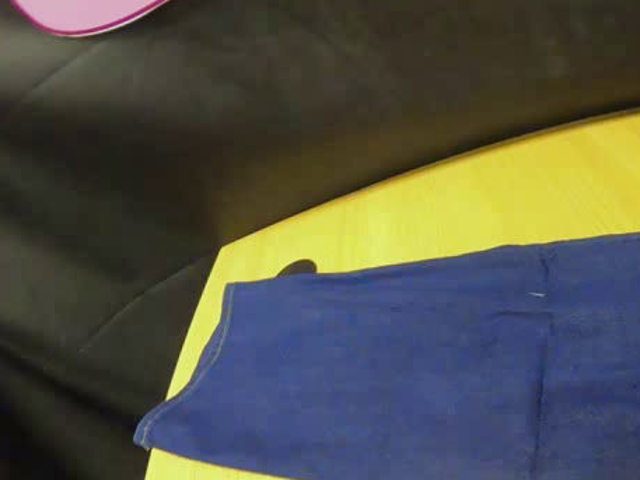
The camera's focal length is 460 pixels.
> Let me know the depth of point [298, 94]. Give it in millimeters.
428 mm
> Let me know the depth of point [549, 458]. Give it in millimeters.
179 mm
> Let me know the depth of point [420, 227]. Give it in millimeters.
417 mm
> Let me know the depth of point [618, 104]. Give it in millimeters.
397 mm
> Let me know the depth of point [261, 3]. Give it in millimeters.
364 mm
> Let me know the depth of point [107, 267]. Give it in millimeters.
563 mm
